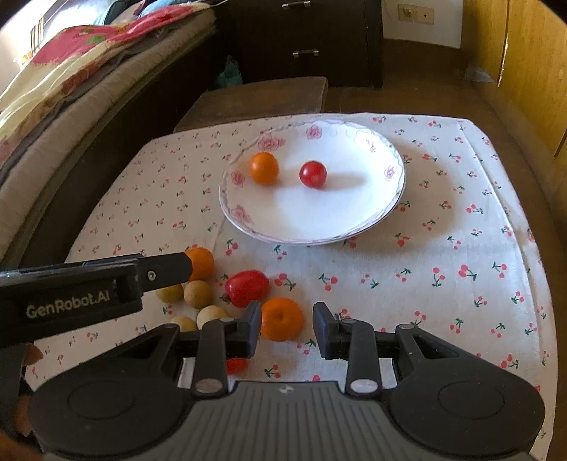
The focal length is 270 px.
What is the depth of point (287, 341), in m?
0.199
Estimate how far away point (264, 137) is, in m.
0.303
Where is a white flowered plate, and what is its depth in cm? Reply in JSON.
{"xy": [319, 220], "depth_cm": 24.9}
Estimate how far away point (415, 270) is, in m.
0.206
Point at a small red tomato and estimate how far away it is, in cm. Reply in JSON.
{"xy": [312, 174], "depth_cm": 25.9}
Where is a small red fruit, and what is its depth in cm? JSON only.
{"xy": [235, 365], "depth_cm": 18.2}
